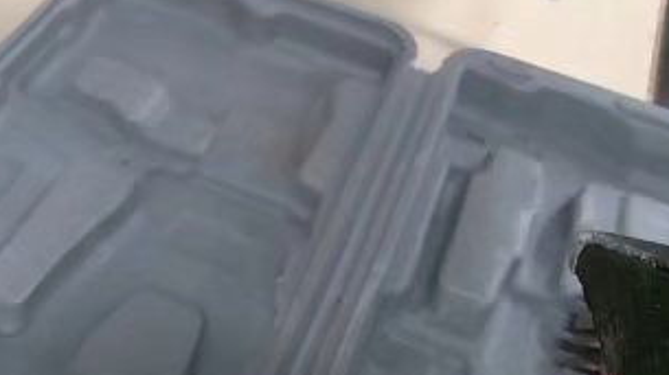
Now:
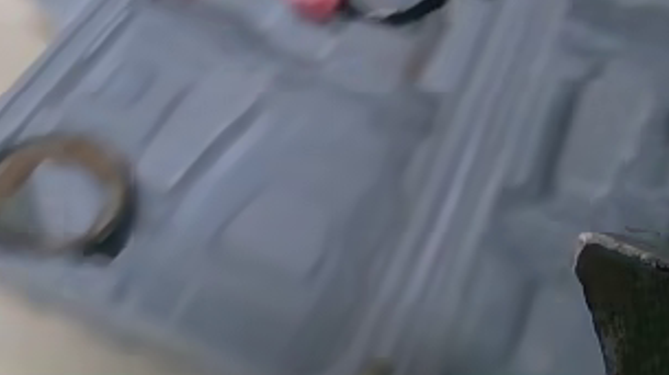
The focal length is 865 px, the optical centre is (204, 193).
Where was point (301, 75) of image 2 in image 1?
[176, 170]
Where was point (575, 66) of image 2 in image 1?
[464, 158]
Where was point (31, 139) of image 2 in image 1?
out of view
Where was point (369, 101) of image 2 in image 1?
[247, 198]
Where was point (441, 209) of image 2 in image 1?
[315, 321]
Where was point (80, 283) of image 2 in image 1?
out of view
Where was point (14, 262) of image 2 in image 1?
out of view
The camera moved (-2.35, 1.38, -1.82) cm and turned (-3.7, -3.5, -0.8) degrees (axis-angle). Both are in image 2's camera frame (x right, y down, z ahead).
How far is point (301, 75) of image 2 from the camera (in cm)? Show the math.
Match in image 1: (176, 170)
Lens distortion: small
Without the rotation = (176, 170) rotated by (3.7, 3.5, 0.8) degrees = (230, 114)
Disparity in x = 230 - 301 = -71 px
Pixels from centre = 230 - 204 = 26 px
Depth = (focal length * move right - pixels from centre * move ahead) / disparity = (865 * (-2.35) - 26 * (-1.82)) / (-71) = (-2032.75 - (-47.32)) / (-71) = -1985.43 / (-71) = 28.0 cm
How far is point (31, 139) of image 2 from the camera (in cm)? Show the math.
Match in image 1: out of view, so can't triangulate
Depth by eye ~ 24.8 cm
